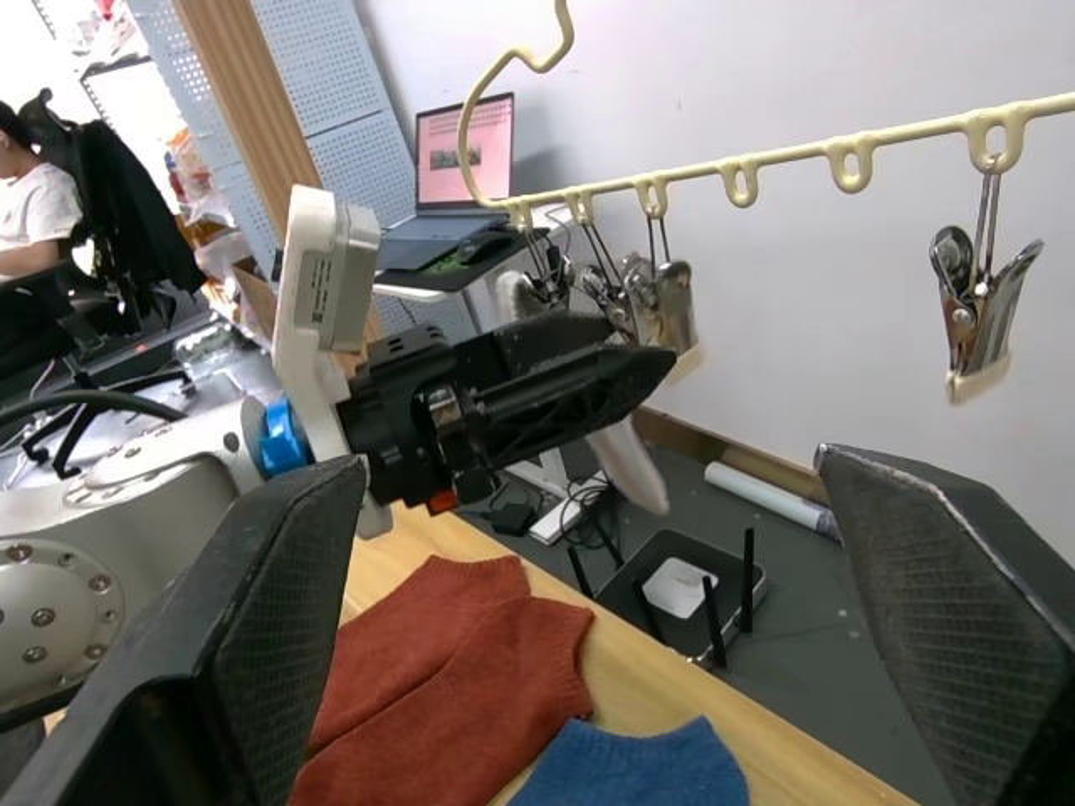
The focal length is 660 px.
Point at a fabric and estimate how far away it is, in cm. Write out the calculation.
Pixel: (592, 768)
Edge pixels: (540, 761), (734, 761)
Span in pixels = 734 - 540 = 194 px
True span ≈ 9.2 cm
Distance = focal length · true span / span in pixels = 660 · 9.2 / 194 = 31.3 cm
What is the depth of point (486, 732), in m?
0.339
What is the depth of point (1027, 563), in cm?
6.5
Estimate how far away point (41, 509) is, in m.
0.200
